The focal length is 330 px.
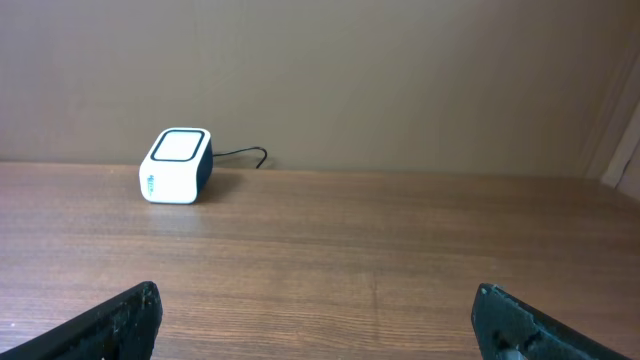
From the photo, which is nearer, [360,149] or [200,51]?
[200,51]

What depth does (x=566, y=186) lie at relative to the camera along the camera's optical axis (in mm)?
607

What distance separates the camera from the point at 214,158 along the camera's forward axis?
0.65m

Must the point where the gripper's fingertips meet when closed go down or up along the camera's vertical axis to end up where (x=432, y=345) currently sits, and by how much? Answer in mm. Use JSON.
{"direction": "down", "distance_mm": 116}

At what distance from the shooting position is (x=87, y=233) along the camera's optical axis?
432mm

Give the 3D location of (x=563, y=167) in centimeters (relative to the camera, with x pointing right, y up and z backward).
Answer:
(48.7, 2.2, -63.5)

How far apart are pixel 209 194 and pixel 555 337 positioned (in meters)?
0.53

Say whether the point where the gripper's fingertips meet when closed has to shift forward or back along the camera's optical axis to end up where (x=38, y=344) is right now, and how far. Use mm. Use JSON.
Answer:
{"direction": "back", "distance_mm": 35}

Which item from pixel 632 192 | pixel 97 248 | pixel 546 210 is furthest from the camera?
pixel 632 192

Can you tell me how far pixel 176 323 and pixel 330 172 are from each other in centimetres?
39.2

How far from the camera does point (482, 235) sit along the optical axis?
1.482 ft

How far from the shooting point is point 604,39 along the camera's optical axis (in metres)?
0.54

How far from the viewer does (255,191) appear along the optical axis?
555mm

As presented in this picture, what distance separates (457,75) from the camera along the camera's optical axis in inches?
22.36

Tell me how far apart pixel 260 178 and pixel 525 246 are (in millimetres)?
430

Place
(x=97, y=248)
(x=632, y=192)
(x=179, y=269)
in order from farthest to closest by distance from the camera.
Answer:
1. (x=632, y=192)
2. (x=97, y=248)
3. (x=179, y=269)

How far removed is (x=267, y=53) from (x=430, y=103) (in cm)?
30.4

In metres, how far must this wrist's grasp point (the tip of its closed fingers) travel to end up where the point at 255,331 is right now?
0.24

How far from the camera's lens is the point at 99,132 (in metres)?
0.63

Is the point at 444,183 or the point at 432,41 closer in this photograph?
the point at 432,41

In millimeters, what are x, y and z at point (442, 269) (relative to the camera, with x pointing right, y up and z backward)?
(150, -108, -386)

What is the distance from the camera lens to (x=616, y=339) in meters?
0.30

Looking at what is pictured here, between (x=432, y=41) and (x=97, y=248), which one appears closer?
(x=97, y=248)

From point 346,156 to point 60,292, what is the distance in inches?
18.61

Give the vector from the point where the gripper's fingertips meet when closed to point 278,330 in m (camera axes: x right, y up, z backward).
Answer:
(-0.036, -0.107, -0.207)

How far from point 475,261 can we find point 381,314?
0.16 meters

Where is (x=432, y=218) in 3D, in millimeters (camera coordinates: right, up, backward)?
(174, -60, -489)
